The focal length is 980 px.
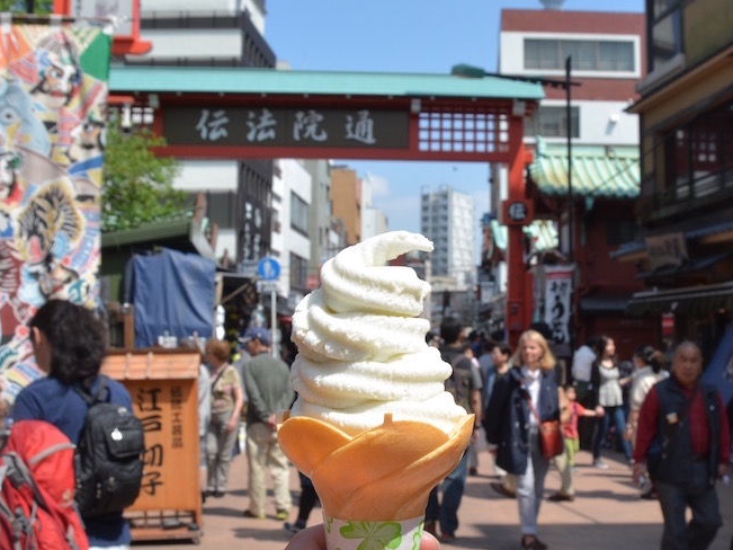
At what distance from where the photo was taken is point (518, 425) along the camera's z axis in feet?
29.9

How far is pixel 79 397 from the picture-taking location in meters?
4.67

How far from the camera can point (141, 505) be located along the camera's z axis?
31.0 feet

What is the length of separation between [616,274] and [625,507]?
18002mm

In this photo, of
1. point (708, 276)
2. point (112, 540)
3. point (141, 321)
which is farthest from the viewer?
point (708, 276)

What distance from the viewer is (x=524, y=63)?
170ft

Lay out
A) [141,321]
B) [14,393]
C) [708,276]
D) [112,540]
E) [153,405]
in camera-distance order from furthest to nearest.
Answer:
[708,276] → [141,321] → [153,405] → [14,393] → [112,540]

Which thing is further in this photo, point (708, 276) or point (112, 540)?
point (708, 276)

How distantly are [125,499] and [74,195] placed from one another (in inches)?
128

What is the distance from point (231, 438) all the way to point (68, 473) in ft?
29.7

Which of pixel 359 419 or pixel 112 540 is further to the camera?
pixel 112 540

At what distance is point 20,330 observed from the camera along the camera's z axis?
709 cm

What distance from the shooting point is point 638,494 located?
1278 cm

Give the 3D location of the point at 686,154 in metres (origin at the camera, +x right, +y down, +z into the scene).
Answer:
(7.06, -2.65, 21.07)

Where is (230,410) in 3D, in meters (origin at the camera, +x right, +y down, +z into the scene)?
(-1.71, 1.72, 12.76)

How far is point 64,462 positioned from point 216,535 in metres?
6.42

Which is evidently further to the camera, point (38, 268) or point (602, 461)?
point (602, 461)

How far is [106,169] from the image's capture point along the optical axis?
19405 millimetres

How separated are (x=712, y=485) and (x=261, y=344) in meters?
5.99

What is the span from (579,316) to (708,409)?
20792 millimetres

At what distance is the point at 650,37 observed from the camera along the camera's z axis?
76.3ft

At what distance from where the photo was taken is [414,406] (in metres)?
2.08

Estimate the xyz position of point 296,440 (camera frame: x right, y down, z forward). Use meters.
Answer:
(-0.14, 0.34, 2.09)
